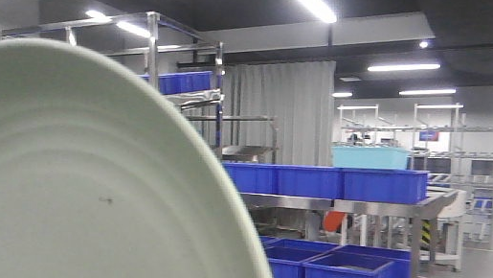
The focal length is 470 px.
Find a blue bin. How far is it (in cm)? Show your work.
Location: (398, 186)
Edge pixels: (383, 201), (385, 169)
Size in the image = sqrt((385 - 383)**2 + (201 - 169)**2) = 32 px
Physical size ~ 13.3 cm
Depth = focal length * physical size / size in the image = 470 * 13.3 / 32 = 195.3 cm
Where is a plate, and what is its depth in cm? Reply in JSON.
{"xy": [115, 231], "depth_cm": 16.5}
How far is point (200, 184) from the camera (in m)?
0.140
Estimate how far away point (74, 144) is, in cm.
16.9
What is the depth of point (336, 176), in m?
2.022
